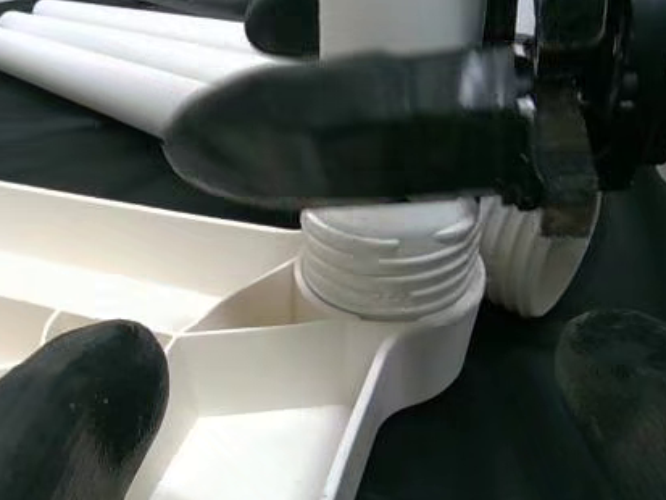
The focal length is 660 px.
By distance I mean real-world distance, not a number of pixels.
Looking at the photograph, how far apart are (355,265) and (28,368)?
0.327ft

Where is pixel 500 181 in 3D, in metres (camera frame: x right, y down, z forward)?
(0.027, -0.011, 0.107)

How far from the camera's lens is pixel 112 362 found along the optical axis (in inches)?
3.18

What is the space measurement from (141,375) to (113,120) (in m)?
0.290

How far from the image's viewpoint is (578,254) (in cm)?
21.2

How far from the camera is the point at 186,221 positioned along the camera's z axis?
0.219 metres

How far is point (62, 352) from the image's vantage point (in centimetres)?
7.9

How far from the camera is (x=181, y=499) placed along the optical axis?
0.160m

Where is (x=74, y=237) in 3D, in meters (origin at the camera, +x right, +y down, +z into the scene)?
(-0.096, -0.004, 0.239)

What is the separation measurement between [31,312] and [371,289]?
0.102 meters

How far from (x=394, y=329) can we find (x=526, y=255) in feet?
0.176

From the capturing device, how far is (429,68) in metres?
0.103

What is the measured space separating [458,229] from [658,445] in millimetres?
92

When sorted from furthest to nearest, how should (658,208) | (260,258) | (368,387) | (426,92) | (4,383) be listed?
(658,208)
(260,258)
(368,387)
(426,92)
(4,383)

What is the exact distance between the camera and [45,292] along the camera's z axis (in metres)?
0.232

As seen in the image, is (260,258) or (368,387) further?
(260,258)

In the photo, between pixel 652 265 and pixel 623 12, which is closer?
pixel 623 12

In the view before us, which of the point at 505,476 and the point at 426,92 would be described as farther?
the point at 505,476

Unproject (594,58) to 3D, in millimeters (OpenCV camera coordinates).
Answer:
(44, -32, 114)

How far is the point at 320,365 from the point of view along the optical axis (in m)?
0.178

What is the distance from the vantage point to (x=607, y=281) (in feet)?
0.813

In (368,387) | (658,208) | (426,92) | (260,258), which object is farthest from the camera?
(658,208)

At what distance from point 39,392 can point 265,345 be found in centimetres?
10.7
